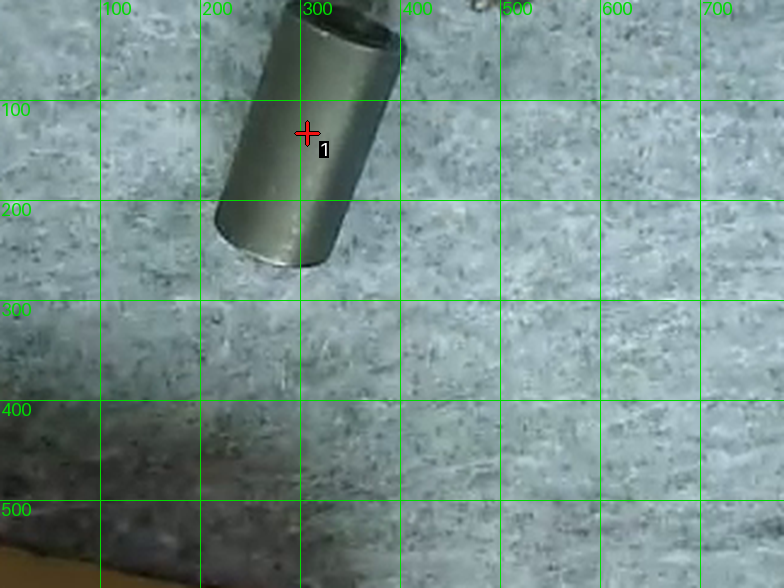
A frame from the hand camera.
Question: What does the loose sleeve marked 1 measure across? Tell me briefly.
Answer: 0.7 inches

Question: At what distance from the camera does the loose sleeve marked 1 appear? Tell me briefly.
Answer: About 5.8 inches from the camera.

